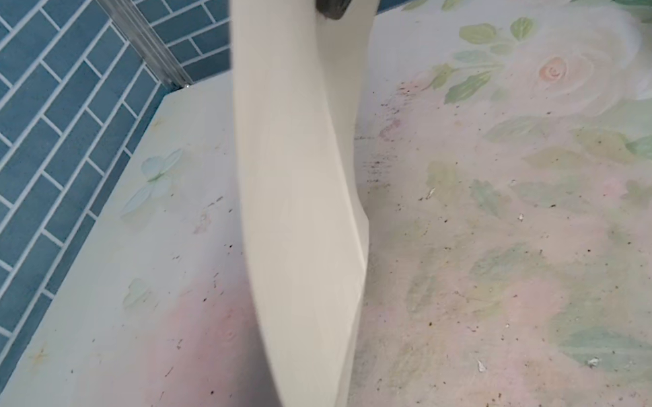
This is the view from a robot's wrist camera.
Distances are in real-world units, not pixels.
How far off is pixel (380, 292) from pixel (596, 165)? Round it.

19 centimetres.

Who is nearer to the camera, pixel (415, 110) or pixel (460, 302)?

Pixel (460, 302).

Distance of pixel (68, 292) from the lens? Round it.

57 centimetres.

